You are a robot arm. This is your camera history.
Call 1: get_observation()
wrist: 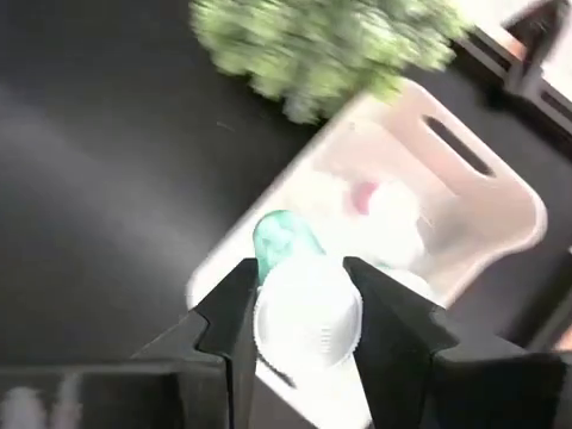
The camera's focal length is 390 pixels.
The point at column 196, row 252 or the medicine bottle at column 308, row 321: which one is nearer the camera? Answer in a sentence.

In the depth comparison of the point at column 196, row 252 and the medicine bottle at column 308, row 321, the closer one is the medicine bottle at column 308, row 321.

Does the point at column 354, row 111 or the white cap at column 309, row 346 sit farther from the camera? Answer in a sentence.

Between the point at column 354, row 111 and the white cap at column 309, row 346, the one lying at greater depth is the point at column 354, row 111.

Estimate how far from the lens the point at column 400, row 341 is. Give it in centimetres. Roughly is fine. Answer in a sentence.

From the lens, the point at column 400, row 341 is about 7 cm away.

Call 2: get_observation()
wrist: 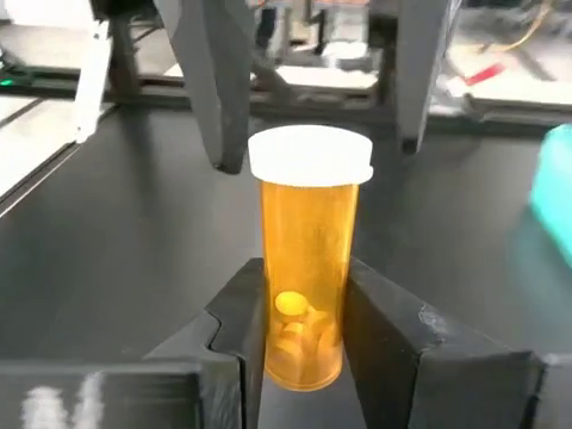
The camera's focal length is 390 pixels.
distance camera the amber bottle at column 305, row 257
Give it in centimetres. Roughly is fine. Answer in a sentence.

Along the camera's viewing axis, the amber bottle at column 305, row 257 is 8 cm out.

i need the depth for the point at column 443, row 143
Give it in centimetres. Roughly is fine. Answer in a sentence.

The z-distance from the camera to the point at column 443, row 143 is 45 cm.

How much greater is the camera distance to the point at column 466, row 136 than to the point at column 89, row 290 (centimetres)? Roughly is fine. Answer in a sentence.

The range offset of the point at column 466, row 136 beyond the point at column 89, row 290 is 20 cm.

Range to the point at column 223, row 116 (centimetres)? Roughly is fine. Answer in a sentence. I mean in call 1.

Measured from the camera, the point at column 223, row 116 is 31 cm away.

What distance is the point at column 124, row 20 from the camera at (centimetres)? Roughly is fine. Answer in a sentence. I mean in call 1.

The camera sees the point at column 124, row 20 at a depth of 30 cm.

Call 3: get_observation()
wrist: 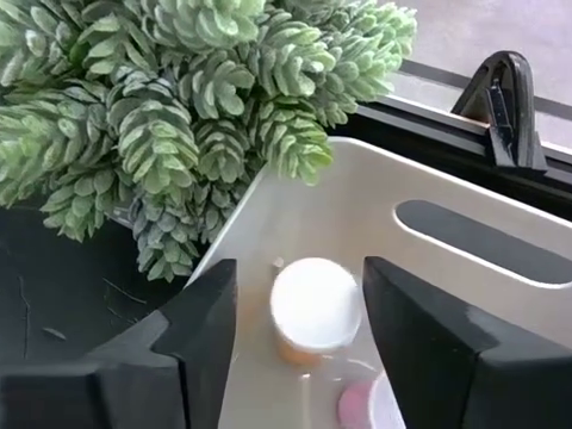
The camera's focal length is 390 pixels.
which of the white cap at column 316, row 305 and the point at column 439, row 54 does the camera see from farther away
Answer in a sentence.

Between the white cap at column 316, row 305 and the point at column 439, row 54, the object deeper in the scene is the point at column 439, row 54.

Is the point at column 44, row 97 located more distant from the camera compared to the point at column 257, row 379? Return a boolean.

false

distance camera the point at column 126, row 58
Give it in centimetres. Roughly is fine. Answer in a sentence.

In this image, the depth of the point at column 126, row 58 is roughly 9 cm.

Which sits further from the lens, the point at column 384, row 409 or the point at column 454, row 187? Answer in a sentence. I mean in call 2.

Comparing the point at column 384, row 409 and the point at column 454, row 187, the more distant object is the point at column 454, row 187.

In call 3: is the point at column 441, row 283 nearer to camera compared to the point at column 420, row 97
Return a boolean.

true

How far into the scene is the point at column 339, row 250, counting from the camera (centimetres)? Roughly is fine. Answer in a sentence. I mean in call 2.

The distance from the camera to the point at column 339, row 250 is 8 cm.

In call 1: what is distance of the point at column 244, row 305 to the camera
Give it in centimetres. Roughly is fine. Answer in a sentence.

In camera coordinates, the point at column 244, row 305 has a depth of 8 cm.

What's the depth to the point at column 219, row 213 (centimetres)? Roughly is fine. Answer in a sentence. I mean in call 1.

From where the picture was taken, the point at column 219, row 213 is about 31 cm away.

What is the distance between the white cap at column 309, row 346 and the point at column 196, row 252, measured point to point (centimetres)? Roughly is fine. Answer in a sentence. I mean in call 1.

A string stretched from the white cap at column 309, row 346 to the point at column 196, row 252 would measure 24 cm.

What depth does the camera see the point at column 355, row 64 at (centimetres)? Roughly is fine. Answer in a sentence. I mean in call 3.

From where the picture was taken, the point at column 355, row 64 is about 10 cm away.

